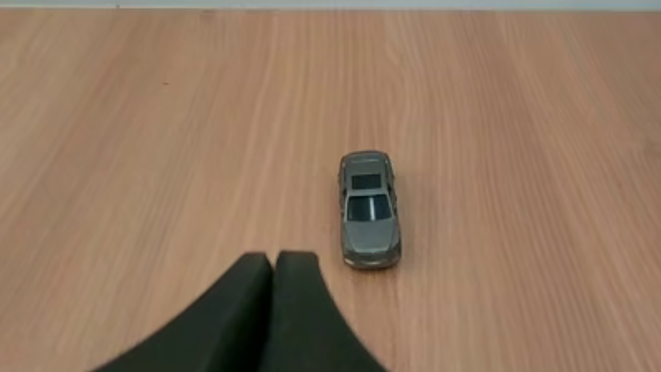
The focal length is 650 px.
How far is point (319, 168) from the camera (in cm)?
33.6
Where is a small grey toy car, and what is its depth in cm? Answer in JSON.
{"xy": [366, 191], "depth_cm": 29.5}
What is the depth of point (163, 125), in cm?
36.6
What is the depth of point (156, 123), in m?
0.368
